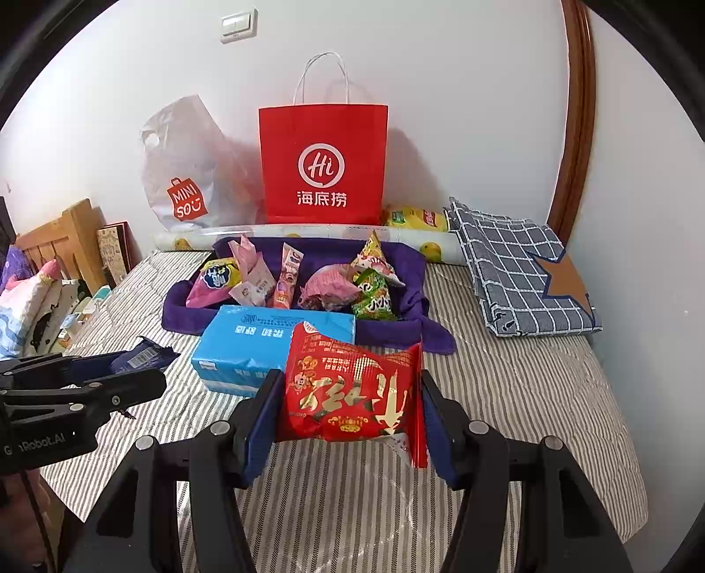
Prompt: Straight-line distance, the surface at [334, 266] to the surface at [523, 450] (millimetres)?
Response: 300 millimetres

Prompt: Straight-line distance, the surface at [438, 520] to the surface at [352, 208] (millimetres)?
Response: 487 millimetres

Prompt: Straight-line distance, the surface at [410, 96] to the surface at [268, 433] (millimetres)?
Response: 613 millimetres

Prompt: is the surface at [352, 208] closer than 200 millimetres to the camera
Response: No

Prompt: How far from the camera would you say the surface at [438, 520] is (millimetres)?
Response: 168 millimetres

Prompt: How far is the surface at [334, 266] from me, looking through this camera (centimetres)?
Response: 33.8 centimetres

